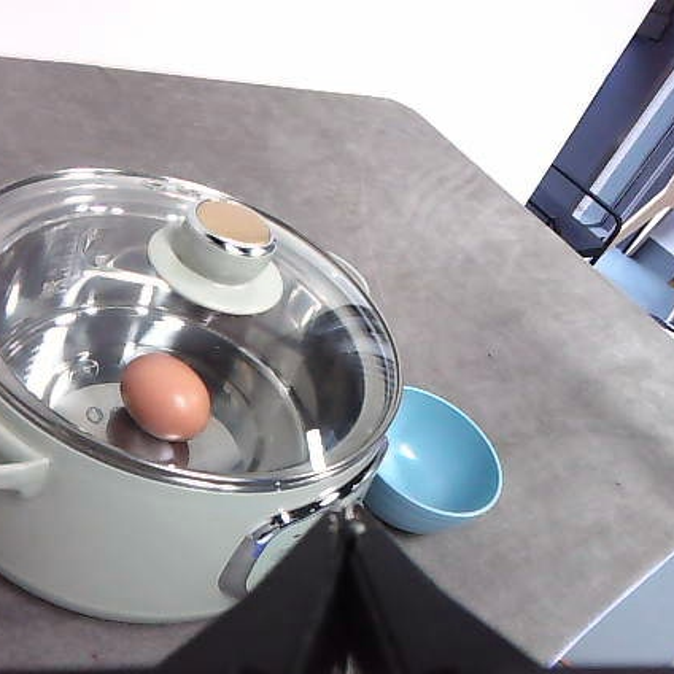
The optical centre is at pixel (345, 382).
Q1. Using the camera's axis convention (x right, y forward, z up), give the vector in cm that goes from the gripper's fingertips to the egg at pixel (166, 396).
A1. [-9.9, 26.8, 1.9]

